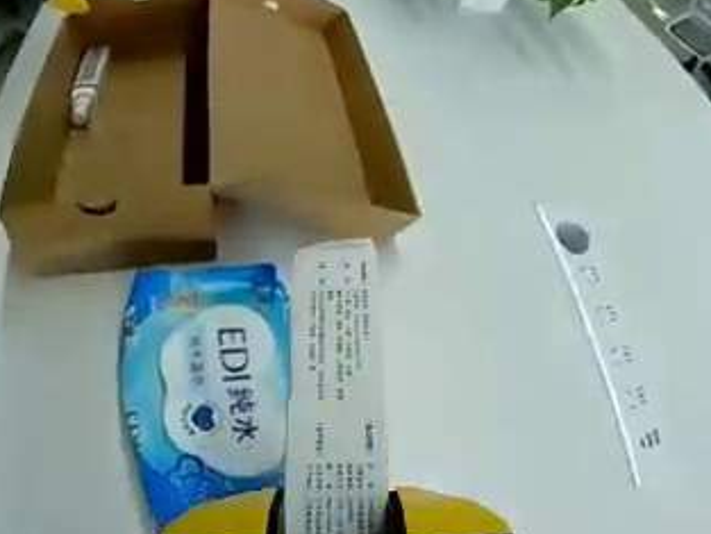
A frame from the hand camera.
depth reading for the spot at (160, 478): 23.6 cm
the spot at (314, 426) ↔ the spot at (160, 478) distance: 16.8 cm
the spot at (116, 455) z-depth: 27.6 cm
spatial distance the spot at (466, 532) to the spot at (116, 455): 27.3 cm
